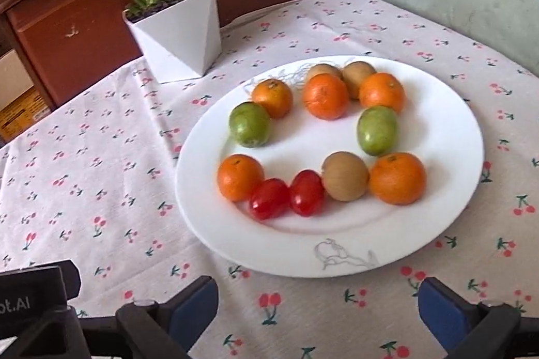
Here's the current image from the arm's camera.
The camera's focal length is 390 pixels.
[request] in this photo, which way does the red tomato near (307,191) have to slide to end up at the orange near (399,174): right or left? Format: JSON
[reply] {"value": "right"}
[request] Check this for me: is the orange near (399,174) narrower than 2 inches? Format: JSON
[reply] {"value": true}
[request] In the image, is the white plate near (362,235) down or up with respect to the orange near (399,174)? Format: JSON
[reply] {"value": "down"}
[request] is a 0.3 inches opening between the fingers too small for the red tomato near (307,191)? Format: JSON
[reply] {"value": true}
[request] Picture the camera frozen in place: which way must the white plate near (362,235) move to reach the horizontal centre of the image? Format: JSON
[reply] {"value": "left"}
